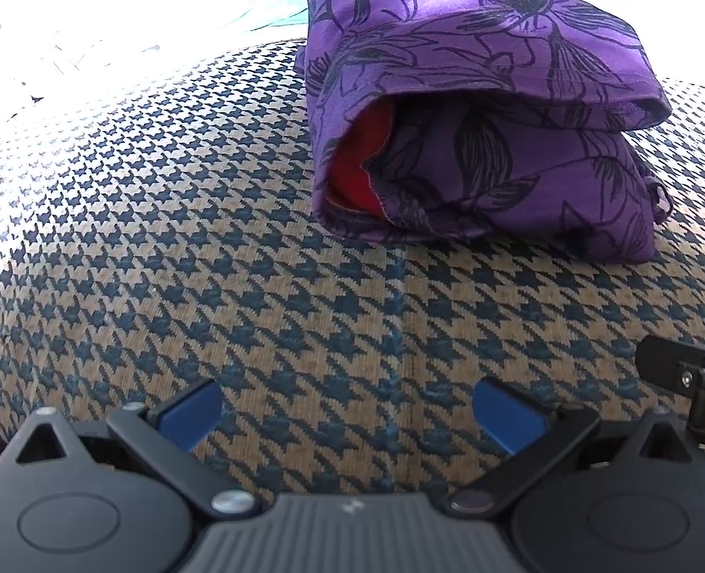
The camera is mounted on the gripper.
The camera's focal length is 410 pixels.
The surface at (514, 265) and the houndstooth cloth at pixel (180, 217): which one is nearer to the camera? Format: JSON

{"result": "surface at (514, 265)"}

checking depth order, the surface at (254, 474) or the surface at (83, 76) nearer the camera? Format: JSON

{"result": "surface at (254, 474)"}

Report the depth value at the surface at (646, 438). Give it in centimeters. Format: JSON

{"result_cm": 6.8}

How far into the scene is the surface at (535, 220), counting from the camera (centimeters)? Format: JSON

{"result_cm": 17.9}

